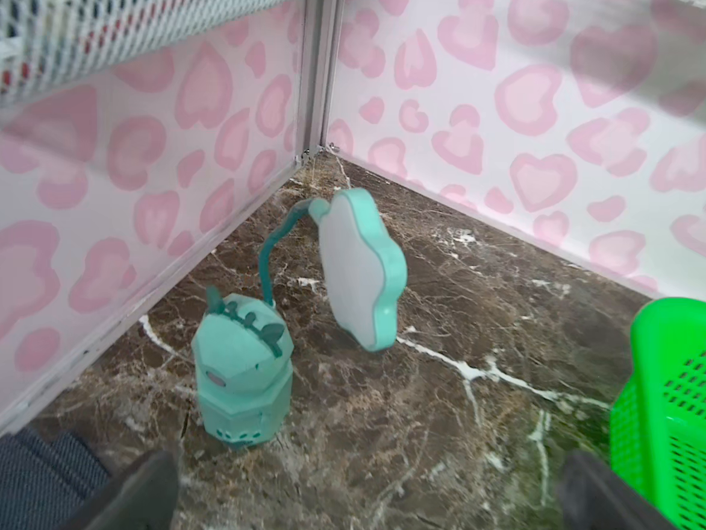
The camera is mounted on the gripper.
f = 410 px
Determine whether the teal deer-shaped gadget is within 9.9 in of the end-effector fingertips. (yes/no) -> Yes
